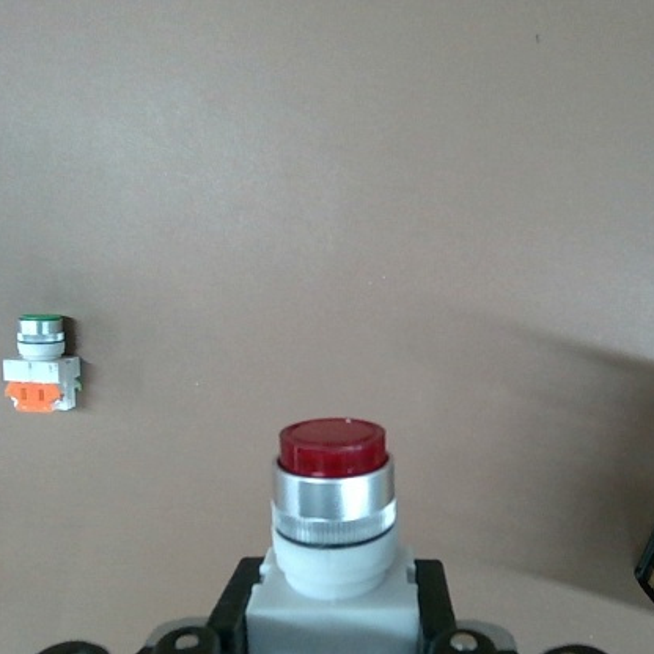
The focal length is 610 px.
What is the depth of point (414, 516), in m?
0.44
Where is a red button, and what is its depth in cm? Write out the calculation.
Location: (335, 448)
Edges: (280, 448), (385, 448)
Size in pixels = 385 - 280 = 105 px
Actual size ≈ 2.3 cm
Distance = focal length · actual size / size in pixels = 610 · 2.3 / 105 = 13.4 cm
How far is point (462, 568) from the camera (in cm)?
44.7
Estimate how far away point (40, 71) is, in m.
0.38
